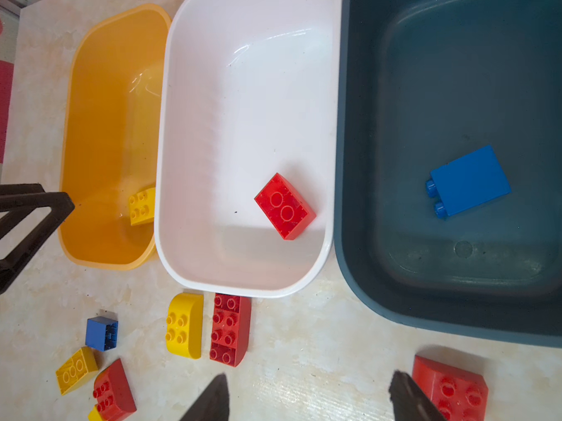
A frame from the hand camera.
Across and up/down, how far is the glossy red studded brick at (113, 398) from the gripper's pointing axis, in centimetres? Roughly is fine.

23 centimetres to the left and 22 centimetres down

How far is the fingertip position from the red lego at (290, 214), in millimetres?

163 millimetres

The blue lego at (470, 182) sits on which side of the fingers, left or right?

right

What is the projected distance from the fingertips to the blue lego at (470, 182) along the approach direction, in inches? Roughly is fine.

4 inches

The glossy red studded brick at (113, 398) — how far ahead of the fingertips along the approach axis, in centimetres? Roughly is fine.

15 centimetres

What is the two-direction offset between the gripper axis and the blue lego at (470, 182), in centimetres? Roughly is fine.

11 centimetres to the right and 3 centimetres up

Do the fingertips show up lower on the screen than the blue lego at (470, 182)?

yes

